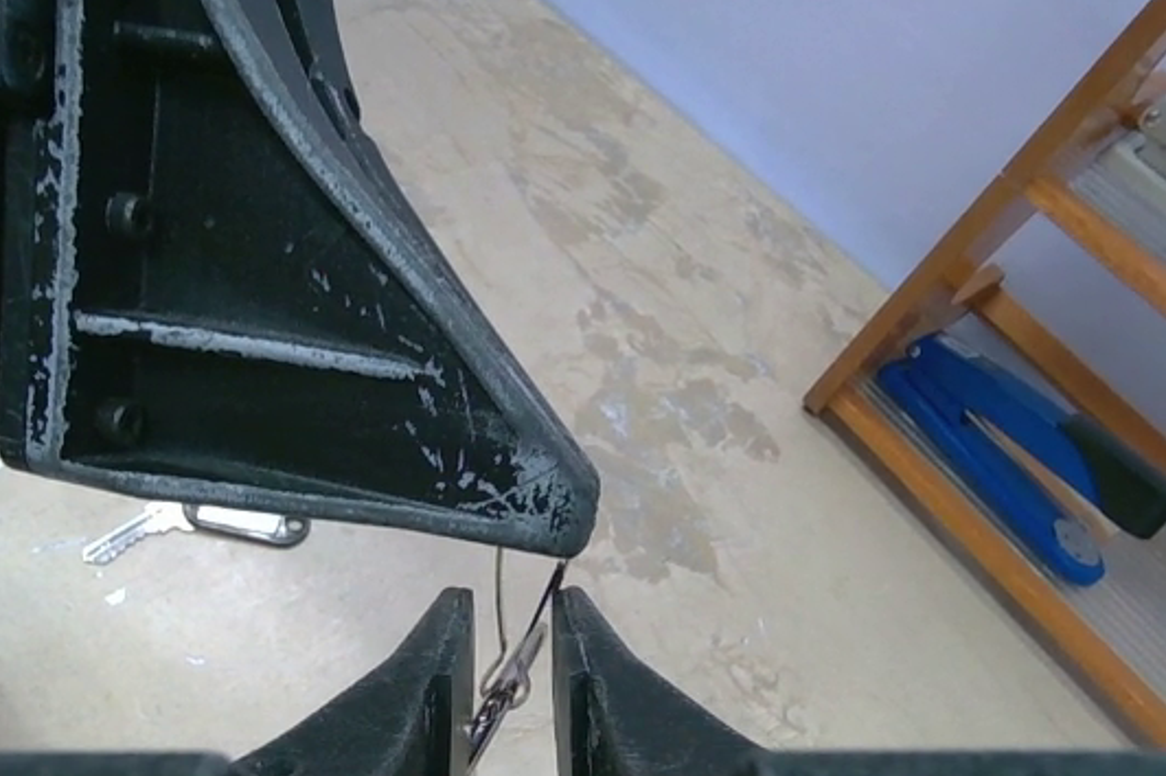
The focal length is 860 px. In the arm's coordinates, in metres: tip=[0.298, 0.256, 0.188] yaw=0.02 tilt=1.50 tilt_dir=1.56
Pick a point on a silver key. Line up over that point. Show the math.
Silver key: at (150, 522)
Going straight down, the gripper lands at: (512, 604)
Error right in the image ≈ -0.095 m
Error up in the image ≈ 0.109 m
Image right, in the arm's axes = (cos(yaw), sin(yaw)) = (cos(0.02), sin(0.02)) = (1.000, 0.020)
Image up, in the arm's axes = (-sin(yaw), cos(yaw)) = (-0.020, 1.000)
Move = error right × image right + error up × image up = -0.095 × (1.000, 0.020) + 0.109 × (-0.020, 1.000) = (-0.097, 0.107) m
Target = tip + move = (0.298, 0.256) + (-0.097, 0.107) = (0.201, 0.363) m
Length of the move = √((-0.097)² + 0.107²) = 0.144 m
Lined up before the move (within 0.02 m)? 0.144 ≥ 0.02, so no
